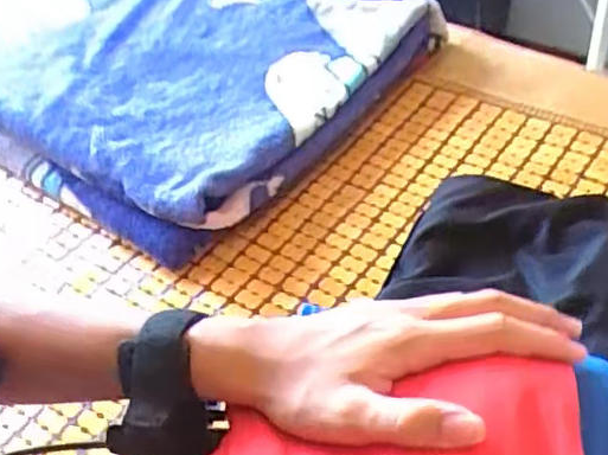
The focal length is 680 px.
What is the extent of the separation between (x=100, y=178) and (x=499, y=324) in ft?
1.852

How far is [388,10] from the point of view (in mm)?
970

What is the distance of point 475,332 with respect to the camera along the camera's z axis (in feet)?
1.115

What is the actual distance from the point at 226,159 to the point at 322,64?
0.211m

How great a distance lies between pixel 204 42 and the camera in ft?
3.266

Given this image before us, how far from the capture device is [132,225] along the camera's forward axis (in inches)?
31.02

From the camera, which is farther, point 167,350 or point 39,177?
point 39,177

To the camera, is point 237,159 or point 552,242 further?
point 237,159

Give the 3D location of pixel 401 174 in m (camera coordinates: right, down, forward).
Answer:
(0.116, -0.060, 0.816)

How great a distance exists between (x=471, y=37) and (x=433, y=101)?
0.180 m

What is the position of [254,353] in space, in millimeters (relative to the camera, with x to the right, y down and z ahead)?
(-25, 66, 356)

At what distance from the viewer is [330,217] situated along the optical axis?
77.4 centimetres

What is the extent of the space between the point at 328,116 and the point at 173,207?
22.0 centimetres

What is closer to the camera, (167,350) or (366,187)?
(167,350)

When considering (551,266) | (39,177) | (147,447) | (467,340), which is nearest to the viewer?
(467,340)

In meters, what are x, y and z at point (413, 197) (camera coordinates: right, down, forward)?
(0.125, -0.033, 0.783)

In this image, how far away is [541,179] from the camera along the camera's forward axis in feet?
2.507

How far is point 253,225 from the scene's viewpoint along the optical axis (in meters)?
0.768

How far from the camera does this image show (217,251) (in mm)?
756

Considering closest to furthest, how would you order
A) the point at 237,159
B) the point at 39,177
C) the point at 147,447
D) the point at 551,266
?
1. the point at 147,447
2. the point at 551,266
3. the point at 237,159
4. the point at 39,177

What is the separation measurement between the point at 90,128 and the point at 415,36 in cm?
44.5

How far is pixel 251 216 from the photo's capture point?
0.769 m

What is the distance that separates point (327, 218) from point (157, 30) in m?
0.366
